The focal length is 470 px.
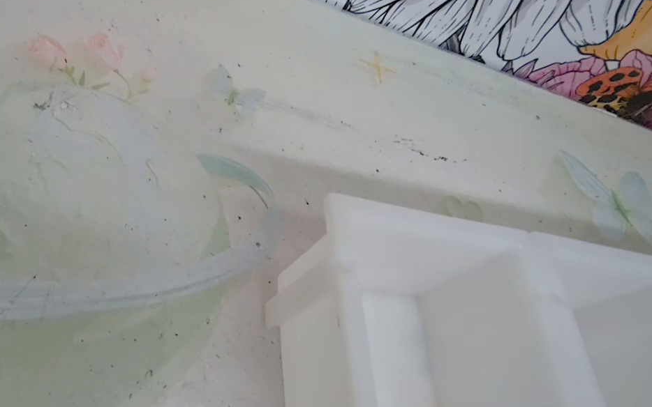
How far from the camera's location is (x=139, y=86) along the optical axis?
0.293 meters

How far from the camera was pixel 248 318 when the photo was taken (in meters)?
0.259

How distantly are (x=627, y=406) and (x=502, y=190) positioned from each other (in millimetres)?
162

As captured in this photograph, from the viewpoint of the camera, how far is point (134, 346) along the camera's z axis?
0.716 ft

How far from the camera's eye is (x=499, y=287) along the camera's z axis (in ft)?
0.903

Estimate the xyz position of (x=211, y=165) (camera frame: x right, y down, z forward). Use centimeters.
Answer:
(-7.4, -2.3, 29.4)

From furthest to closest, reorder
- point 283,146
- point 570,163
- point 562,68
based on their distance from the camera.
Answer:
point 562,68 > point 570,163 > point 283,146

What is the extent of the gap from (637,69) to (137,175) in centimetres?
52.0

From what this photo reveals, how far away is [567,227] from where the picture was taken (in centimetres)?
45.1

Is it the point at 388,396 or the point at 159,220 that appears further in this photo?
the point at 388,396

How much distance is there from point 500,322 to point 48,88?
0.926 ft

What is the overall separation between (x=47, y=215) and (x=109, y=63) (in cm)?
11.5

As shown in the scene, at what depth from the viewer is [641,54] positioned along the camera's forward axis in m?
0.553

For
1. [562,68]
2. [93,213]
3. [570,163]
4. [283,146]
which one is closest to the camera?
[93,213]

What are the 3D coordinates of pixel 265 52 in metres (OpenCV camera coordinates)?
(-0.049, -0.109, 0.369)

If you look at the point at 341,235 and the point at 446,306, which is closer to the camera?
the point at 341,235

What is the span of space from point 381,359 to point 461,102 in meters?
0.254

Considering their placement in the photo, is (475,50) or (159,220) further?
(475,50)

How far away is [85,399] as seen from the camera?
0.642 feet

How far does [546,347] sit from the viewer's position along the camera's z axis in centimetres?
25.0

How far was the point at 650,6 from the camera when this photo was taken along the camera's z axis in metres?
0.508

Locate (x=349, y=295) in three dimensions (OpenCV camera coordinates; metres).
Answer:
(0.008, 0.036, 0.204)
